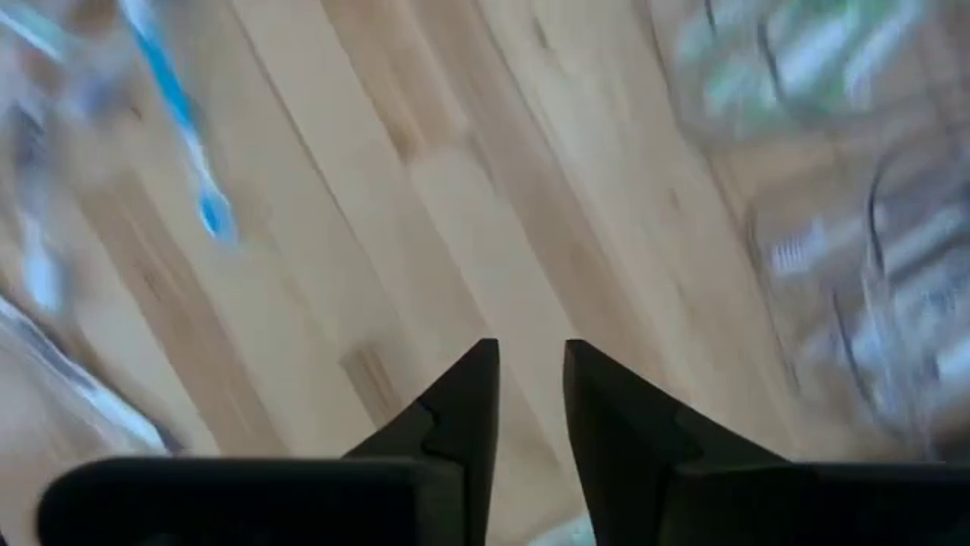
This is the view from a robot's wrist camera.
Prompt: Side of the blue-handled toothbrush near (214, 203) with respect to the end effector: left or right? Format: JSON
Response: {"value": "left"}

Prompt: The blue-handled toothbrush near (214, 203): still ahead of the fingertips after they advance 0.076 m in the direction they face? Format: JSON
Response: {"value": true}

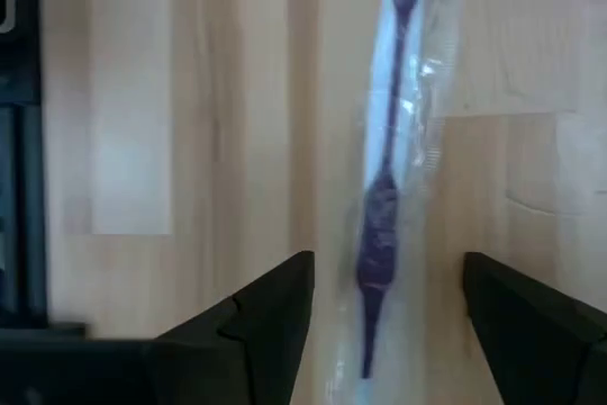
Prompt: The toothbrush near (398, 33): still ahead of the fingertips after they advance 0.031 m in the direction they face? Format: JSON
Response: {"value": false}

